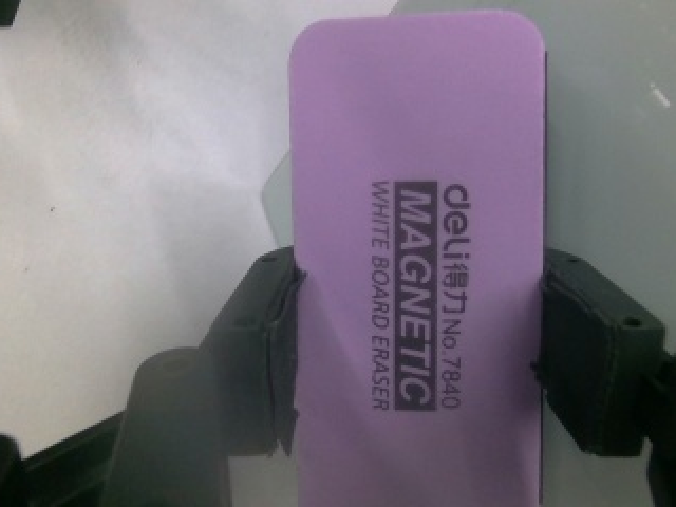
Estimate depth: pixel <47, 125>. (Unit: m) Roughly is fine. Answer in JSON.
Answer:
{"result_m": 0.20}
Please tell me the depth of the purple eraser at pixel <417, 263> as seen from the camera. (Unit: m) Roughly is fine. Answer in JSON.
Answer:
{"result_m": 0.08}
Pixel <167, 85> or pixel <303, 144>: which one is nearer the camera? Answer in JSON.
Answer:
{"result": "pixel <303, 144>"}
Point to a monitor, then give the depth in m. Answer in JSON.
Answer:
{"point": null, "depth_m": null}
